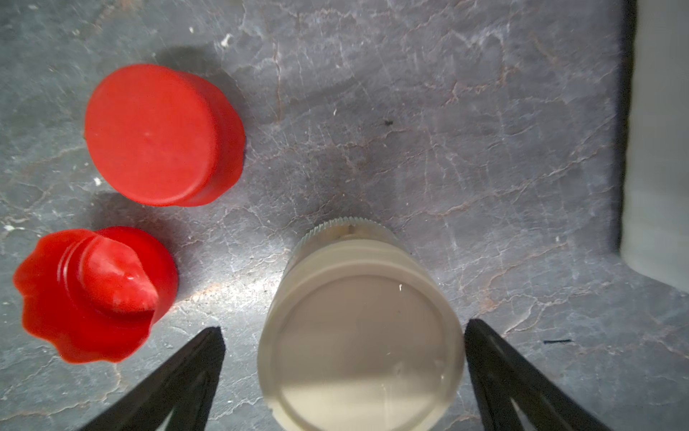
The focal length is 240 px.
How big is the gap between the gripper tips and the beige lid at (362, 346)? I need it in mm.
Approx. 13mm
